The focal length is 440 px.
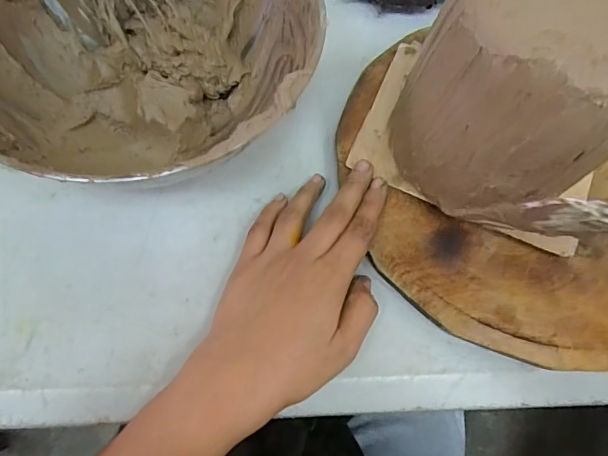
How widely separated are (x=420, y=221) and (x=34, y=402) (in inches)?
10.74

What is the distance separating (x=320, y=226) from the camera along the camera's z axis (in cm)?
28.9

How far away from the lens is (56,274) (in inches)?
11.35

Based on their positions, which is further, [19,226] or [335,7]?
[335,7]

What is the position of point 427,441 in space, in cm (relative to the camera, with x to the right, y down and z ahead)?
(12.8, 22.5, 49.3)

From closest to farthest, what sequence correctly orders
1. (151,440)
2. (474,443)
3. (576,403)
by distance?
1. (151,440)
2. (576,403)
3. (474,443)

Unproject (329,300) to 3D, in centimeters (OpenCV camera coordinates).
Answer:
(1.4, 4.2, 26.3)

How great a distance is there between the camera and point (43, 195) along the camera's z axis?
0.987 feet

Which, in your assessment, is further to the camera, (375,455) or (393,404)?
(375,455)

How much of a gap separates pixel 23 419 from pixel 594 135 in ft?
1.124

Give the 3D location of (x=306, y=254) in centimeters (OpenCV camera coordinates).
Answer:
(0.1, 1.6, 27.6)

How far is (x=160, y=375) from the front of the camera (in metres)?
0.273

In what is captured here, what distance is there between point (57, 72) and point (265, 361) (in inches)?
10.58

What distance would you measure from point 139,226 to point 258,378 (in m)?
0.138

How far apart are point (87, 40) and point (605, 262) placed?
419 millimetres

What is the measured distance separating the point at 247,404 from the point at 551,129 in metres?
0.203

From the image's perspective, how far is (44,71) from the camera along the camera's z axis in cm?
31.4

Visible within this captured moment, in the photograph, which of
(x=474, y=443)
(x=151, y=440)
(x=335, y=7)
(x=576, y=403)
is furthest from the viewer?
(x=474, y=443)

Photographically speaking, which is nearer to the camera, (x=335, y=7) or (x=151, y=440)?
(x=151, y=440)

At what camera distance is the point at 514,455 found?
979mm

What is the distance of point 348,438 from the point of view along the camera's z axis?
1.612ft

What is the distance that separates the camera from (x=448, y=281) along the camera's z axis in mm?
301

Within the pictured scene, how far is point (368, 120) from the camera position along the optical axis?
33.7 centimetres
